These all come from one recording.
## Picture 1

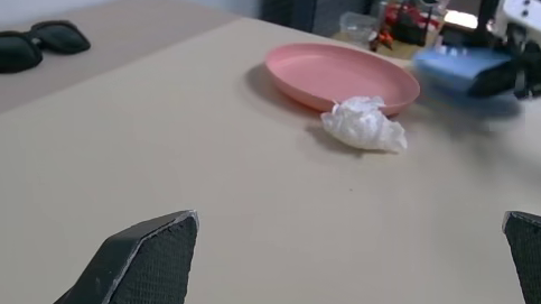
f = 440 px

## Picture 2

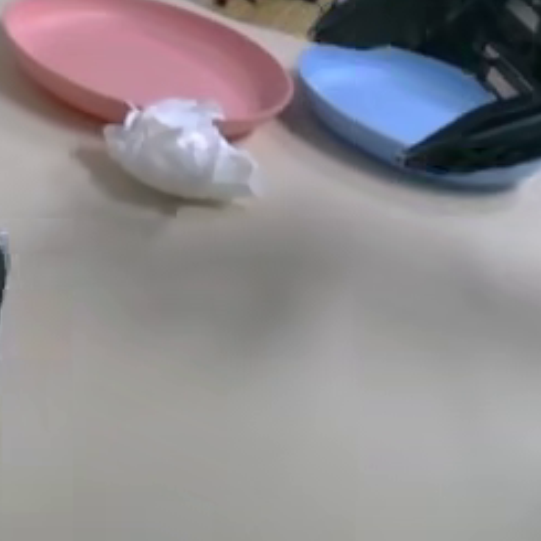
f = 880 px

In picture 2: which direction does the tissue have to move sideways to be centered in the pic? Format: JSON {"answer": "right"}
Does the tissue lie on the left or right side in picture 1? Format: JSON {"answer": "right"}
